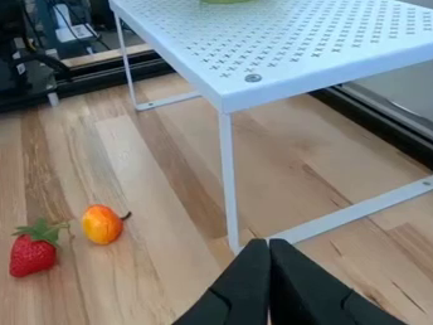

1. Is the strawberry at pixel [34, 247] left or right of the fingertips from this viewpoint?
left
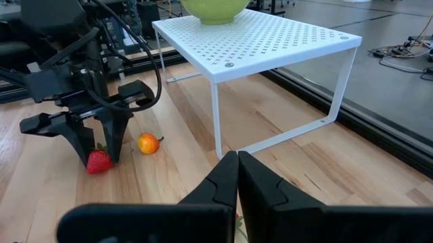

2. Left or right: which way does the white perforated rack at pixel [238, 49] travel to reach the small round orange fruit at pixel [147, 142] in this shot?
left
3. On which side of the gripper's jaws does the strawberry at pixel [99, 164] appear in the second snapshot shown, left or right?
left
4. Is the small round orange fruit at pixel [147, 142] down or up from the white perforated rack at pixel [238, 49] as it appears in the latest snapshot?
down
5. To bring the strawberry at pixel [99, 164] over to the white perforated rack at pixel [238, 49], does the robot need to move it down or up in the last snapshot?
up
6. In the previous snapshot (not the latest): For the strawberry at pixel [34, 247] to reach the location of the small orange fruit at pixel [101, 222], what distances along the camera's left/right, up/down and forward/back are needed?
4cm right, 2cm up, 2cm forward
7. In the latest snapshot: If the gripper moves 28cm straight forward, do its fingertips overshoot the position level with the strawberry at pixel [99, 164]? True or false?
true
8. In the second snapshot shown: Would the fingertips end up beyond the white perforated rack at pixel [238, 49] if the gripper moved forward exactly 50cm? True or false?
true
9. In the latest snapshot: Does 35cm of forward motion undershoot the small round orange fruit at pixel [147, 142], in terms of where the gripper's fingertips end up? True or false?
false
